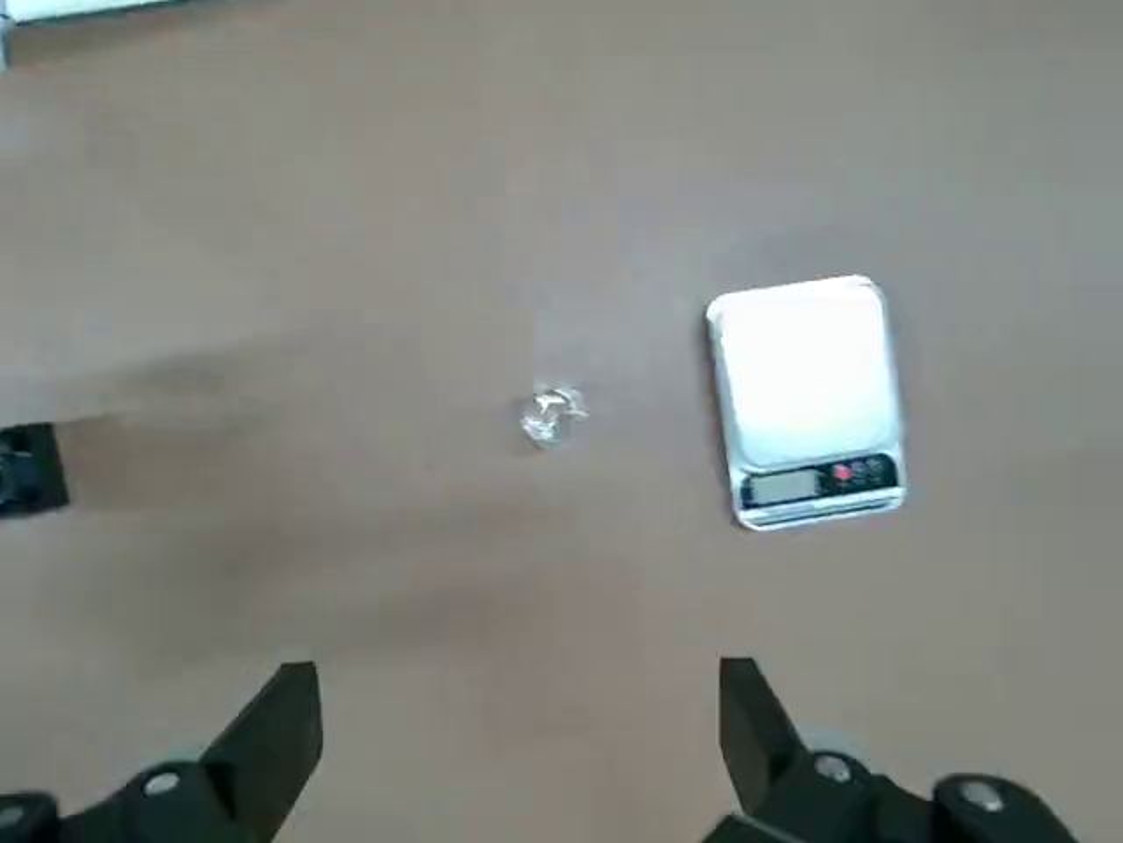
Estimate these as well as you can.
Question: Report the depth value at the cup at <550, 417>. No need to be exact. Don't use digits.
Answer: Sixty centimetres.

Question: The scale at <808, 403>: how wide? No need to be exact. Don't use digits.
Answer: Fifteen centimetres.

Question: distance the scale at <808, 403> and the cup at <550, 417>
No need to be exact. Don't use digits.
Answer: Twenty-two centimetres.

